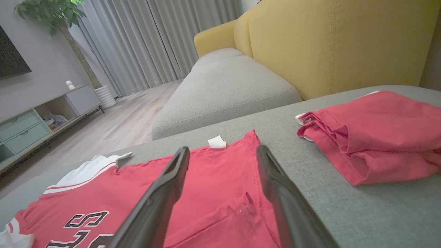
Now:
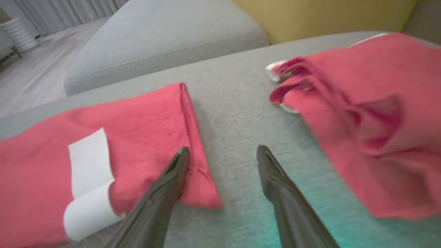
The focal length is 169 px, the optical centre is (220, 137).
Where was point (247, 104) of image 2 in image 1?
[284, 138]
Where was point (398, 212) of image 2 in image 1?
[363, 180]
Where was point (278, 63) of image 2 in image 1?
[301, 114]
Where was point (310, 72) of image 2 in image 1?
[315, 118]
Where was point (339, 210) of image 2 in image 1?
[335, 184]
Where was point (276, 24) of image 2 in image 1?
[306, 85]
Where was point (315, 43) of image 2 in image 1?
[333, 99]
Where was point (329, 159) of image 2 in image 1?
[331, 162]
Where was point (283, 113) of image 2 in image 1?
[306, 141]
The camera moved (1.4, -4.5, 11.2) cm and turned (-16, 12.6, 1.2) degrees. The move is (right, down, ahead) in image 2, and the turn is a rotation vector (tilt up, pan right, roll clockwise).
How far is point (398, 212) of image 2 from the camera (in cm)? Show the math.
Match in image 1: (363, 180)
Lens distortion: too large to triangulate
Depth: about 7.5 cm
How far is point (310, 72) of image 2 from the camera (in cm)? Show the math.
Match in image 1: (315, 118)
Lens distortion: small
Corrected for the turn = (315, 118) rotated by (16, -12.6, -1.2) degrees = (275, 70)
Disparity in x = 275 - 310 = -35 px
Pixels from centre = 275 - 220 = 55 px
Depth = (focal length * move right - pixels from centre * move ahead) / disparity = (169 * 1.4 - 55 * 11.2) / (-35) = (236.6 - 616) / (-35) = -379.4 / (-35) = 10.8 cm
